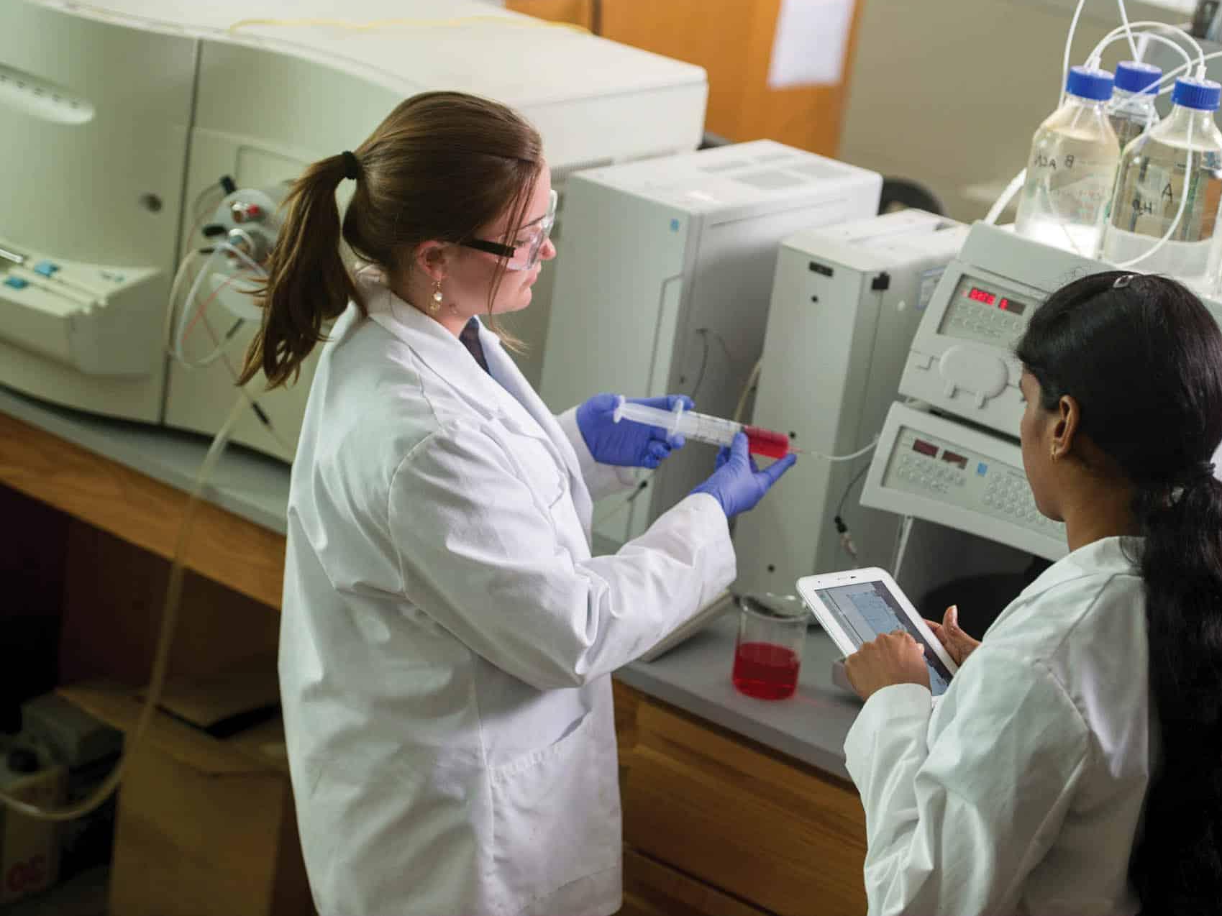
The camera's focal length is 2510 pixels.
depth of the syringe: 2.7m
the white analytical instrument at (991, 400) distance from lens: 2.7m
longest side of the glass beaker: 0.1m
the white tablet computer maximum length: 0.2m
the syringe measured length: 0.2m
